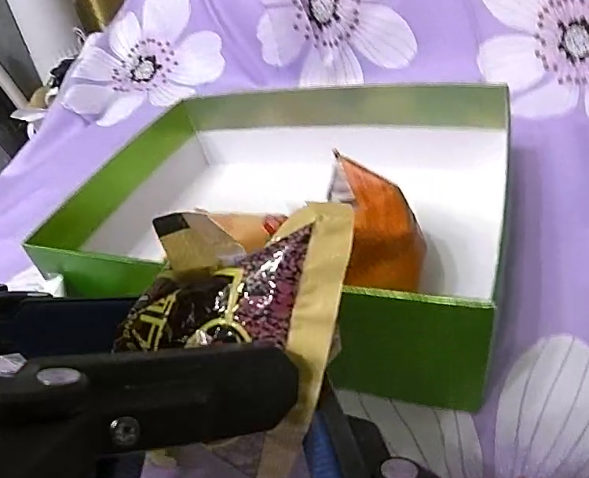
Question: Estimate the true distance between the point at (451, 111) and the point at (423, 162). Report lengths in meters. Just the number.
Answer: 0.048

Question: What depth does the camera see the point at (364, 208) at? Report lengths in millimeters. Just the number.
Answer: 246

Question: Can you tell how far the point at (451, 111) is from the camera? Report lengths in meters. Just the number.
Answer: 0.316

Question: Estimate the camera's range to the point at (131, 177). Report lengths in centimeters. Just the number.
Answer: 35.5

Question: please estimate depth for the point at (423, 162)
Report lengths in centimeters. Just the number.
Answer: 35.2

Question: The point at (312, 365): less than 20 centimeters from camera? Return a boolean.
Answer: True

